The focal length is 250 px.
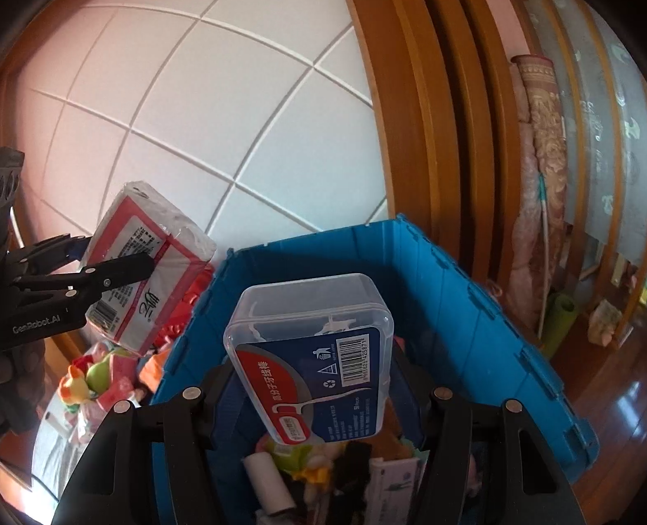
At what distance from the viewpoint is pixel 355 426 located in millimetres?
104

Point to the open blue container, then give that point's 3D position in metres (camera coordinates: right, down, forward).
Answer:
(468,308), at (0.184, 0.056, 0.283)

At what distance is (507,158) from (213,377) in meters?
0.89

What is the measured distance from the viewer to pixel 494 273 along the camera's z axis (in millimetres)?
795

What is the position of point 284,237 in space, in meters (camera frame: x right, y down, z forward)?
(-0.121, -0.078, 0.789)

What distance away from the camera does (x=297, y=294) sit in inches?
3.76

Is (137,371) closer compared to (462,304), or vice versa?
(462,304)

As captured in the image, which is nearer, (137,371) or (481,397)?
(481,397)

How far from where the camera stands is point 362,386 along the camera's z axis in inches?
3.57

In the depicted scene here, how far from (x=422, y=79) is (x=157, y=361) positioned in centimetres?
96.3

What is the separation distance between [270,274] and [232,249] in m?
0.11

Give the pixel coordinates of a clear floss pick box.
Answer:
[315, 349]

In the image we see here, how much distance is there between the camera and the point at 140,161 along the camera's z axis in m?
0.61

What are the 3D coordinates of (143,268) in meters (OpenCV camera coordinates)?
(-0.116, 0.002, 0.135)

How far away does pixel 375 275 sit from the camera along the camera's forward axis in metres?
0.60

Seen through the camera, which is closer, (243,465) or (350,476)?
(350,476)

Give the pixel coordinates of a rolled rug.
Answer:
(551, 139)

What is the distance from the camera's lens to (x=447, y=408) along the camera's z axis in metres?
0.06

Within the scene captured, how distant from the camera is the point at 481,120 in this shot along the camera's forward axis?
542 millimetres

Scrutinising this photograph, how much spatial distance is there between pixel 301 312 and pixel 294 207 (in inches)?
27.58
